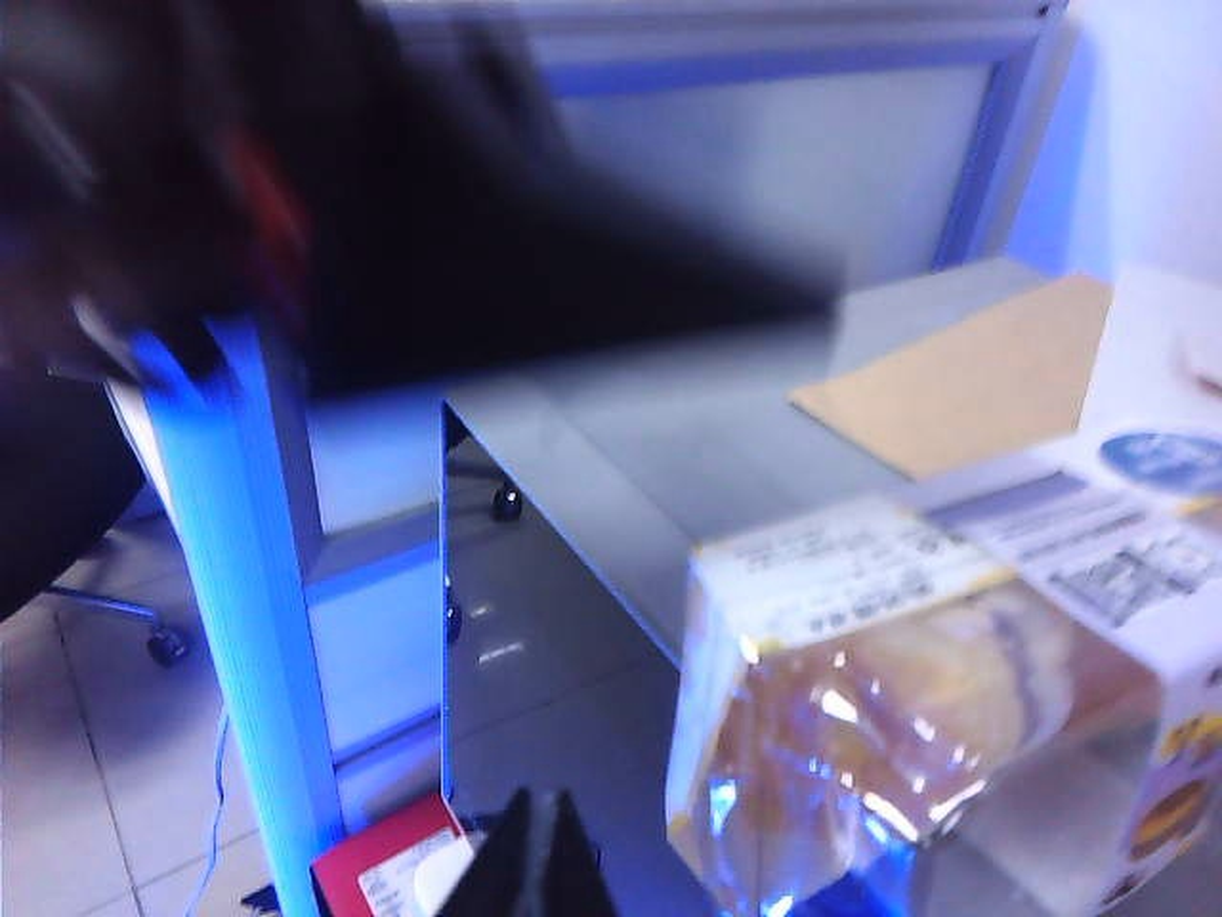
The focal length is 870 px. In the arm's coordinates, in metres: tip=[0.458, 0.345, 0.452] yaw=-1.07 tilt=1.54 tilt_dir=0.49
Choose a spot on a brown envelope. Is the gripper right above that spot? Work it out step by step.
Brown envelope: pixel (990, 386)
Going straight down, the gripper lands: below the picture
Error right in the picture ≈ 0.155 m
Error up in the picture ≈ 0.237 m
Picture right, in the arm's axes = (cos(yaw), sin(yaw)) = (cos(-1.07), sin(-1.07)) = (0.480, -0.877)
Picture up, in the arm's axes = (-sin(yaw), cos(yaw)) = (0.877, 0.480)
Move = error right × picture right + error up × picture up = 0.155 × (0.480, -0.877) + 0.237 × (0.877, 0.480) = (0.282, -0.022) m
Target = tip + move = (0.458, 0.345) + (0.282, -0.022) = (0.740, 0.323) m
Distance to move = √(0.282² + (-0.022)²) = 0.283 m
Lined up (within 0.02 m)? 0.283 ≥ 0.02, so no
